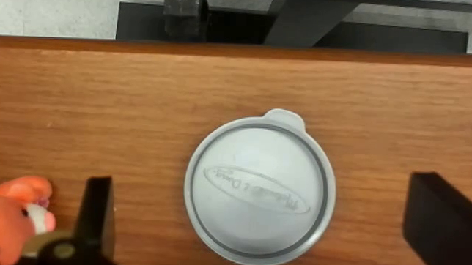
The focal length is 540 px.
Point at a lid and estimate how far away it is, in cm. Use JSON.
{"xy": [258, 174], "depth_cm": 25.1}
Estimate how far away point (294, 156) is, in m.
0.249
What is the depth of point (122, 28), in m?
1.023
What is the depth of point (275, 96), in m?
0.254
